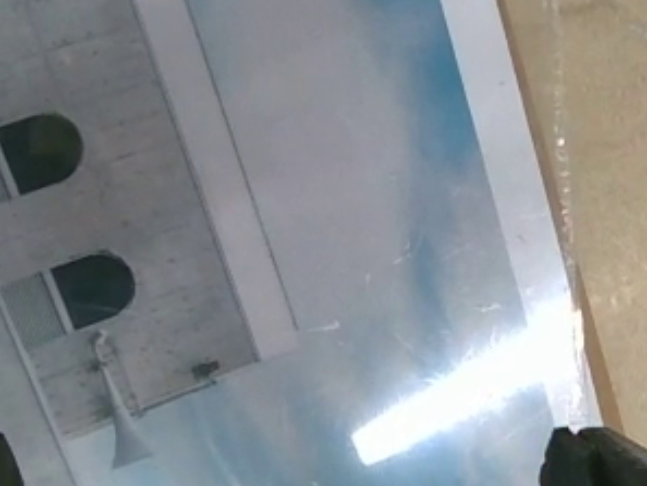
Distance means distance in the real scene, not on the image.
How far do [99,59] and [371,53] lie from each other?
0.067m

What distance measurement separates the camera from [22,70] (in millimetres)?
218

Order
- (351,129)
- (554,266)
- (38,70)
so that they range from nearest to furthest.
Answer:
(38,70)
(351,129)
(554,266)

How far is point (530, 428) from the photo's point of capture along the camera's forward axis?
0.868ft

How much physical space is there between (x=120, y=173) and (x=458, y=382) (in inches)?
4.18

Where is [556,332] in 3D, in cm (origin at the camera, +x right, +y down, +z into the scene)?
(6.6, 2.5, 26.2)

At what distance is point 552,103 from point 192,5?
0.322 ft

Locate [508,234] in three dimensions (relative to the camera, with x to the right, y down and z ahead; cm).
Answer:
(5.0, -0.2, 25.4)

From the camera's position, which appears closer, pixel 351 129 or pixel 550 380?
pixel 351 129

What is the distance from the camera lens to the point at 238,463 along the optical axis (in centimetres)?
24.4

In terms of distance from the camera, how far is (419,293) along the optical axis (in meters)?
0.250

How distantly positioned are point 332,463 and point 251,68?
4.15 inches

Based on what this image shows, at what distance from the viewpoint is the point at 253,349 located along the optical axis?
24.1 centimetres

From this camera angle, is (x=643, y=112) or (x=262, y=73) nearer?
(x=262, y=73)

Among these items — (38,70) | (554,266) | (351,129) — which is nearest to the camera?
(38,70)

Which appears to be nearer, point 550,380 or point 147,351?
point 147,351

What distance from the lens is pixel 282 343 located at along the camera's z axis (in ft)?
0.795

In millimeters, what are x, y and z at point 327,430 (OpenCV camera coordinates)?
(1, 50, 249)

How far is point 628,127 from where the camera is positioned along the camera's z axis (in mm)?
259

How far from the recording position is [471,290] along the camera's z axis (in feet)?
0.833

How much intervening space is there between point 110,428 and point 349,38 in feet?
0.376

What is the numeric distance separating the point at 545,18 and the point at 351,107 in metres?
0.058

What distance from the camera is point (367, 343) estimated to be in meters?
0.248
